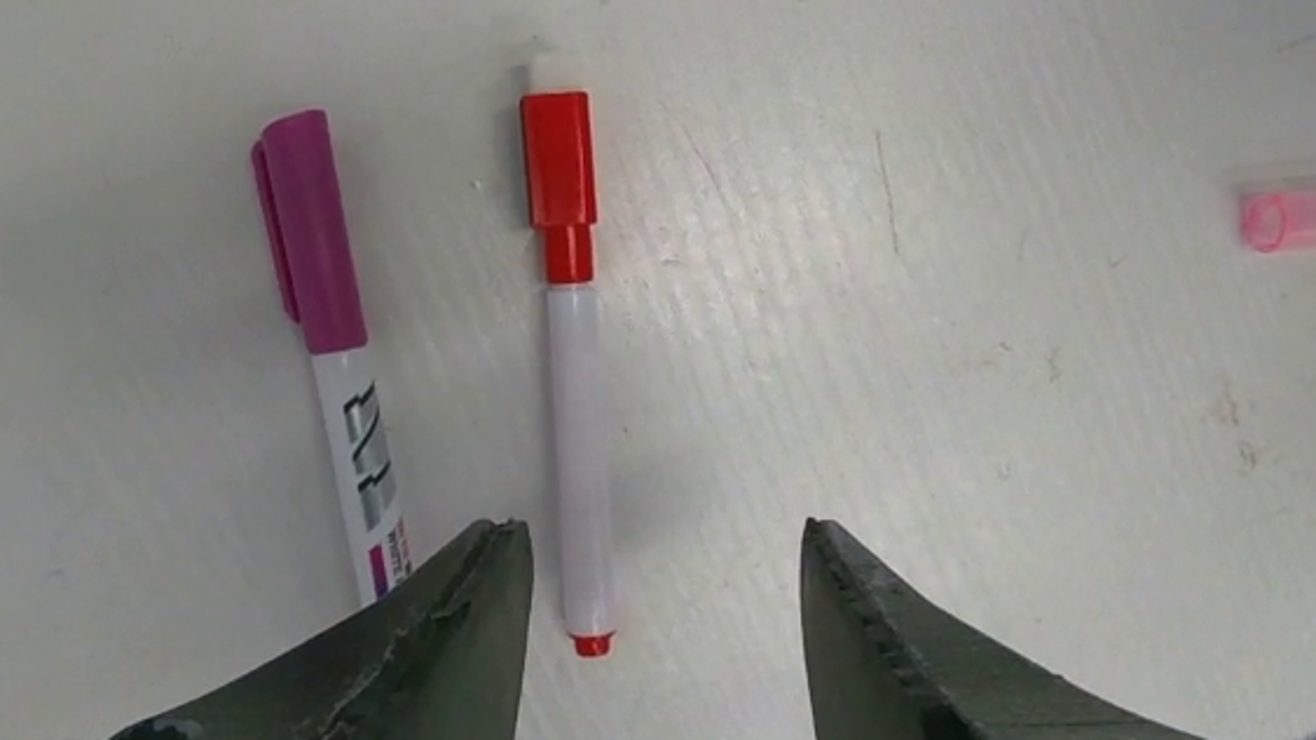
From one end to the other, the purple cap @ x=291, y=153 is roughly 4.1 cm.
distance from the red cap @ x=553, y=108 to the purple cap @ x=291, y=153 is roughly 4.6 cm
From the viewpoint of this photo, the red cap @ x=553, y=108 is 17.7 cm away.
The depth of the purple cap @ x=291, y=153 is 17.4 cm.
